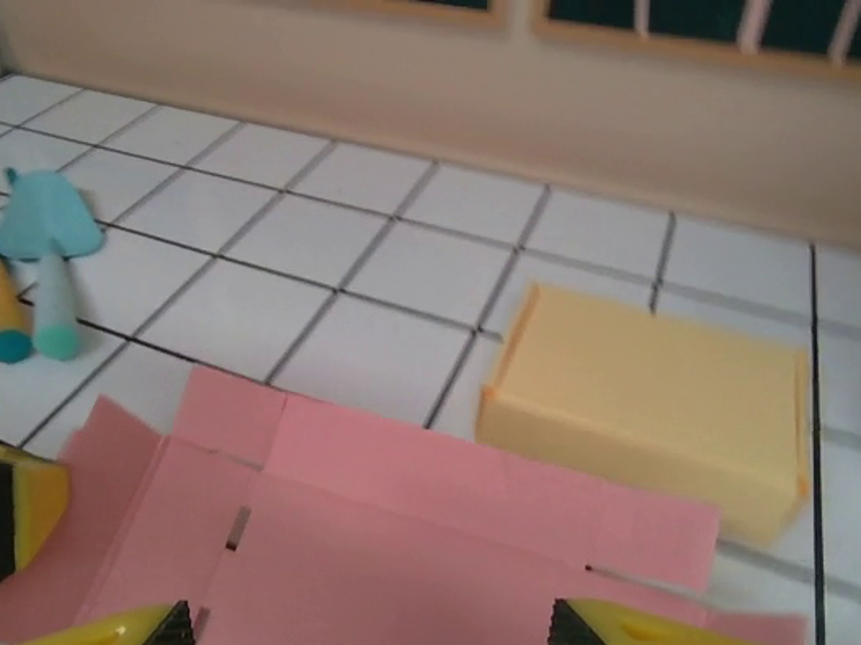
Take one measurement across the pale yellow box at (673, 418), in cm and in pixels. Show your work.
Real size ≈ 14.8 cm
Opposite edges: (491, 372), (806, 453)
Apparent size = √((806 - 491)² + (453 - 372)²) = 325 px
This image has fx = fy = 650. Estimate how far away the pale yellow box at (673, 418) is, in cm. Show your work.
Distance from the camera = focal length · real size / apparent size = 650 · 14.8 / 325 = 29.6 cm
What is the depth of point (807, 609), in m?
0.288
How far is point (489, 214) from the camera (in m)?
0.510
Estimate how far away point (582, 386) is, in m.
0.326
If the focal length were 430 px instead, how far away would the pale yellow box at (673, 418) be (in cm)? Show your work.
Distance from the camera = focal length · real size / apparent size = 430 · 14.8 / 325 = 19.6 cm
